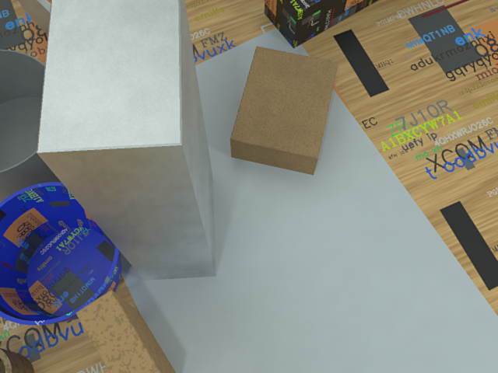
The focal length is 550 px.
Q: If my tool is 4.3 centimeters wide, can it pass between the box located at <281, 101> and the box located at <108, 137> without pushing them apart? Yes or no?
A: no
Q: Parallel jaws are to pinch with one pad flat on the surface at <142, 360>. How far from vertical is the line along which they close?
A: 0°
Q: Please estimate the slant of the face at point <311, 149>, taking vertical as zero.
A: 90°
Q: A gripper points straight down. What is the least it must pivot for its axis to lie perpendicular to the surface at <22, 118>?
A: 0°
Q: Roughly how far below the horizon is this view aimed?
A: 68°
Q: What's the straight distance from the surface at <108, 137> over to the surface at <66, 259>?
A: 26.8 centimeters
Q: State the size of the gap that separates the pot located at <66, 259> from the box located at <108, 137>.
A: 0.6 centimeters
